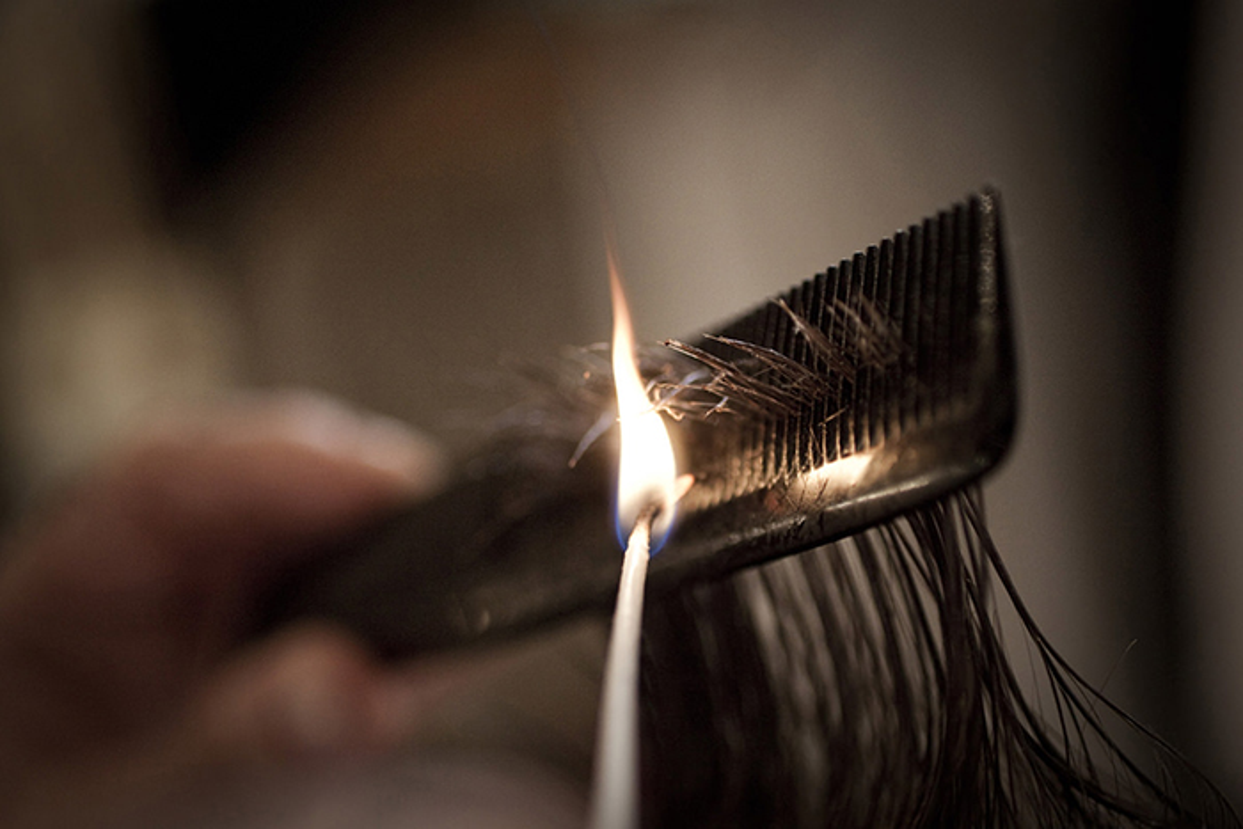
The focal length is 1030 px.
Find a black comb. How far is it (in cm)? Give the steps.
Pixel: (755, 453)
Opposite edges: (270, 623), (1005, 320)
Apparent size = √((1005 - 270)² + (623 - 320)²) = 795 px
Physical size ≈ 11.0 cm
Distance = focal length · physical size / apparent size = 1030 · 11.0 / 795 = 14.3 cm
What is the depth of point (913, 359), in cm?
12.6
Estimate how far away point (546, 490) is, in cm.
21.1
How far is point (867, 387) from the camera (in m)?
0.132
